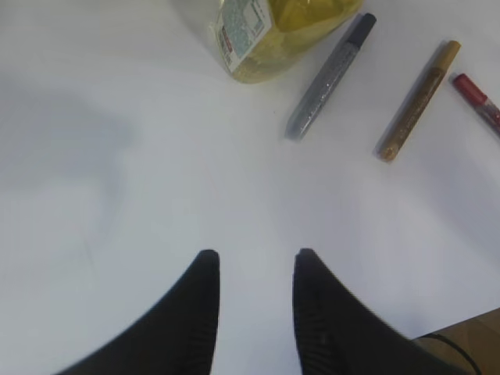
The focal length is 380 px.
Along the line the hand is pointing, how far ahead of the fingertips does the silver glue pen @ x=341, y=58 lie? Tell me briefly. Roughly 244 mm ahead of the tips.
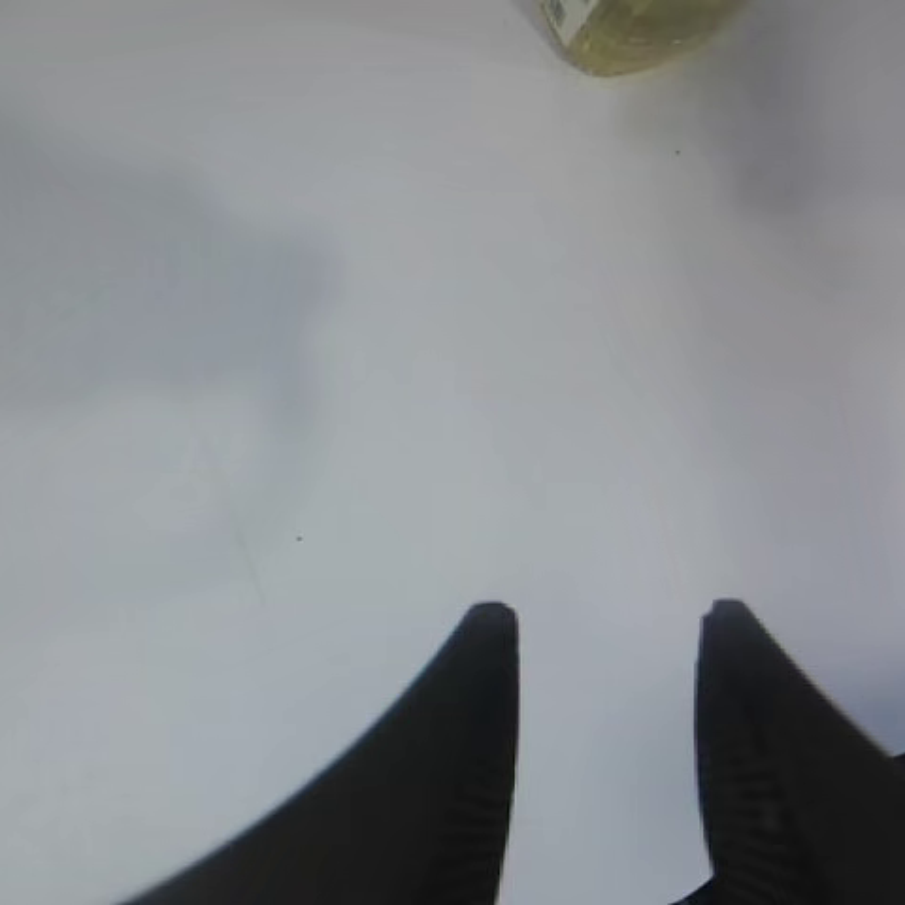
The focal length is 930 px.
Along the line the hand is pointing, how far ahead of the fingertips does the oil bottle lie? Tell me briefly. Roughly 191 mm ahead of the tips.
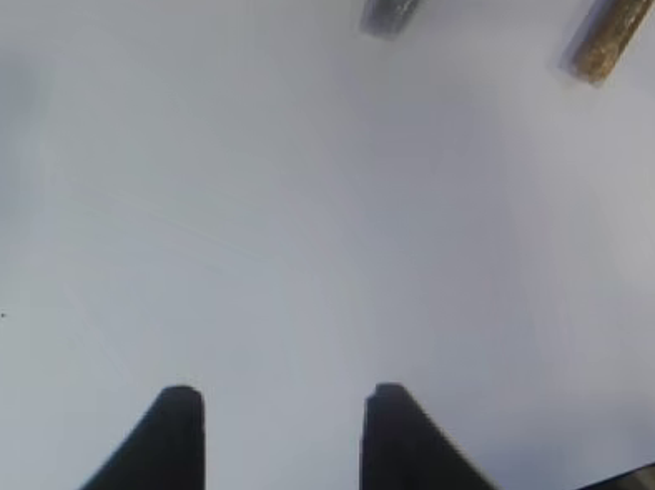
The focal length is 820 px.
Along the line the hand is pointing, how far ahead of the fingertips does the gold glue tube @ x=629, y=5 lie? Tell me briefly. Roughly 235 mm ahead of the tips.
